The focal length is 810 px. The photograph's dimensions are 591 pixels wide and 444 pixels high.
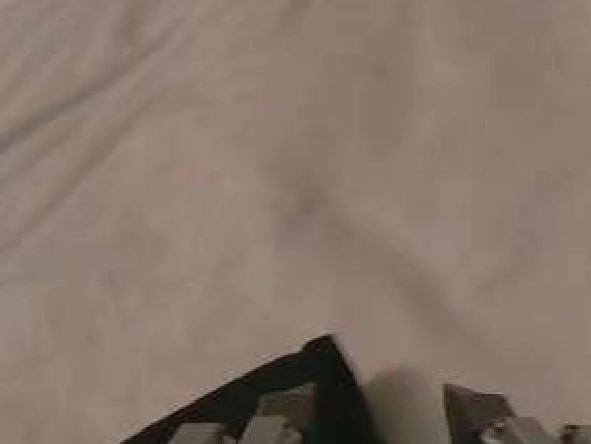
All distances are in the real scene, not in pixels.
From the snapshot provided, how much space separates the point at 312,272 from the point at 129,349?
85mm

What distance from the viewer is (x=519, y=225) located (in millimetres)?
299

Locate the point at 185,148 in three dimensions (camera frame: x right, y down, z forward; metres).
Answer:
(-0.059, -0.040, 0.447)

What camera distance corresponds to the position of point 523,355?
0.260 m

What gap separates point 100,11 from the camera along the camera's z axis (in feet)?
2.191

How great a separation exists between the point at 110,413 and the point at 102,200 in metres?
0.157

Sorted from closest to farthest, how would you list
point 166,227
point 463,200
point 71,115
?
point 463,200 → point 166,227 → point 71,115

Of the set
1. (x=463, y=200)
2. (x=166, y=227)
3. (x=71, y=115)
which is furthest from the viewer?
(x=71, y=115)

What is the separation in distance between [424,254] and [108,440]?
0.462 ft

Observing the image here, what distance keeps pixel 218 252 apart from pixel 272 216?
29 millimetres

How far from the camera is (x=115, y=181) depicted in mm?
460

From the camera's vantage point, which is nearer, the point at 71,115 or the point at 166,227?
the point at 166,227

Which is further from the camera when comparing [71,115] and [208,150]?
[71,115]

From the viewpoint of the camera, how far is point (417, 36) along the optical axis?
0.419 meters

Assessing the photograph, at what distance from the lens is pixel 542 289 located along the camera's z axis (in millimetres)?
275

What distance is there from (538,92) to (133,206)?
213 millimetres

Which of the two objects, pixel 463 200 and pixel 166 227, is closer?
pixel 463 200

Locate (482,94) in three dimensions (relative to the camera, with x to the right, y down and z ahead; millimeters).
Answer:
(84, -58, 363)

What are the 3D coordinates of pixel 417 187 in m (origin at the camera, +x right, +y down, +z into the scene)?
(0.051, -0.014, 0.338)

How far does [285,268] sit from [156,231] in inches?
3.60

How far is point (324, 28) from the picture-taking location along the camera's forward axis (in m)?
0.474

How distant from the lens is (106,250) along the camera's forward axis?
411 millimetres

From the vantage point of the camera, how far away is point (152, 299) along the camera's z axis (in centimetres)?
36.4
